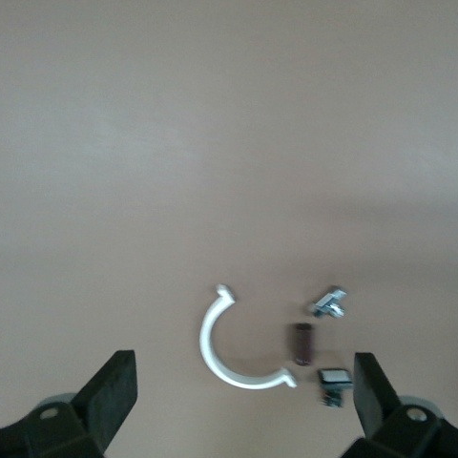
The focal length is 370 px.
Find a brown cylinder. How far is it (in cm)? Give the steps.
Location: (304, 329)
Edge pixels: (303, 322), (303, 365)
Apparent size = 365 − 322 = 43 px
True size ≈ 6.8 cm
Distance from the camera = focal length × true size ÷ apparent size = 370 × 6.8 ÷ 43 = 58.5 cm
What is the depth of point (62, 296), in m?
0.568
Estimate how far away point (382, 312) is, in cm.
60.1
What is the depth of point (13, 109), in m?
0.521
